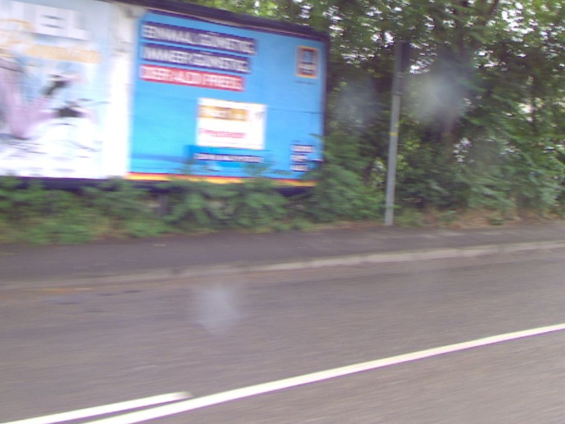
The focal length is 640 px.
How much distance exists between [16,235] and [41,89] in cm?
197

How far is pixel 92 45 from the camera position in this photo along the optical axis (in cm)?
893

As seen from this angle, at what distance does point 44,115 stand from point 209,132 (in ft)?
8.58

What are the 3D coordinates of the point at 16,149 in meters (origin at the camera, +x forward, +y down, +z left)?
(8.52, -0.81, 3.65)

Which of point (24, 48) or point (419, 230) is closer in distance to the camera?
point (24, 48)

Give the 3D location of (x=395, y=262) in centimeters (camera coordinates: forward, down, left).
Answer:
(980, 70, -165)

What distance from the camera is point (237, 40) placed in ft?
33.8

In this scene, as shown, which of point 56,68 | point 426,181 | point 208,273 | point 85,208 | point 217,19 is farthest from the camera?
point 426,181

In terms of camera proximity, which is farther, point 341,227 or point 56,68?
point 341,227

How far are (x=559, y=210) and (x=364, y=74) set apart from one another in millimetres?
5479

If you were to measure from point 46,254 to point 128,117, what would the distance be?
7.86 ft

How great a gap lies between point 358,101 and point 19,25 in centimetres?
662

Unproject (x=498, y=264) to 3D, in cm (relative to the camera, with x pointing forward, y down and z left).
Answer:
(1010, 74, -322)

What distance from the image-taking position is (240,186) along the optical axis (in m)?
10.2

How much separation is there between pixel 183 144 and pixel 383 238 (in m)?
3.57

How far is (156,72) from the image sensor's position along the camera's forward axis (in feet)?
31.3

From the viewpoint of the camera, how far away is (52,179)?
349 inches

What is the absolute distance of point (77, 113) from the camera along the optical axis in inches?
351

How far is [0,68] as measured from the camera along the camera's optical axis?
27.1 ft

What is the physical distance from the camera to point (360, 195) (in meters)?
11.7

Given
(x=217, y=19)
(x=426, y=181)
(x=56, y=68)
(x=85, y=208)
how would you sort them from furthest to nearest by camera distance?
(x=426, y=181), (x=85, y=208), (x=217, y=19), (x=56, y=68)

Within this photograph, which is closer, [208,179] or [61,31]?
[61,31]

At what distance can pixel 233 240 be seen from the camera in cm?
983
